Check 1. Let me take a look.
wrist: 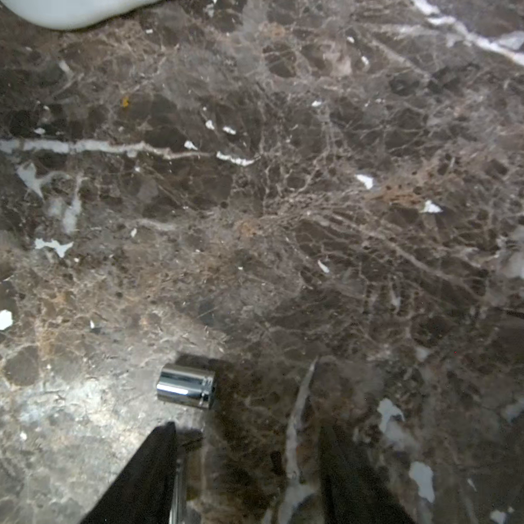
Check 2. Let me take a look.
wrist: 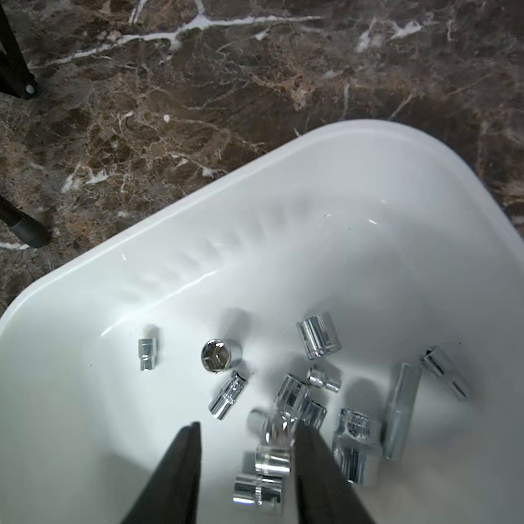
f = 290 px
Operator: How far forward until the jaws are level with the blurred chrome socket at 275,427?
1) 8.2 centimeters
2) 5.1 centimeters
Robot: 2)
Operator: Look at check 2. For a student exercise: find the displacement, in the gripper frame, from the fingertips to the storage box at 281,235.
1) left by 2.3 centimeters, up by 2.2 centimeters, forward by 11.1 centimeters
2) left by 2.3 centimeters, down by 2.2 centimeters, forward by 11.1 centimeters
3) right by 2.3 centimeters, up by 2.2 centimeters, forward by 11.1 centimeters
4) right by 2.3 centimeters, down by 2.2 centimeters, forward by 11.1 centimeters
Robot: 3)
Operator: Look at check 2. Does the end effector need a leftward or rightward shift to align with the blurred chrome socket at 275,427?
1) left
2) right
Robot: 2)
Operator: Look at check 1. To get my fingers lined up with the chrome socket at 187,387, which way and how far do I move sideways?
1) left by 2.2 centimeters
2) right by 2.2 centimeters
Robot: 1)
